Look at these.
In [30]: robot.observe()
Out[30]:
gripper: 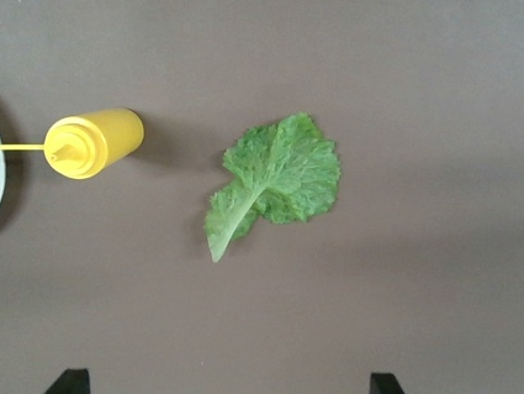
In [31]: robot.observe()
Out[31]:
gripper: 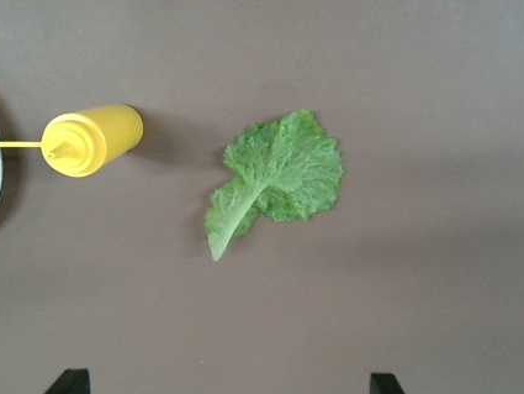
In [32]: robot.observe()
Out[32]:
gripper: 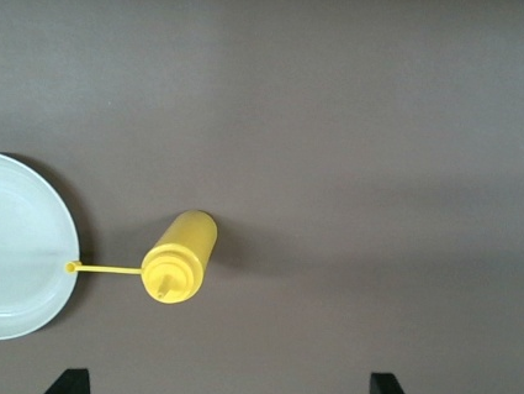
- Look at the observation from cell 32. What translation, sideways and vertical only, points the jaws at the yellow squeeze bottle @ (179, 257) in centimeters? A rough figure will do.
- left 5 centimetres, up 0 centimetres
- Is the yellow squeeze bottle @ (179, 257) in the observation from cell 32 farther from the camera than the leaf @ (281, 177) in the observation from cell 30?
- no
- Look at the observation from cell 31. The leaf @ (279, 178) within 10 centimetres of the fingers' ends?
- no
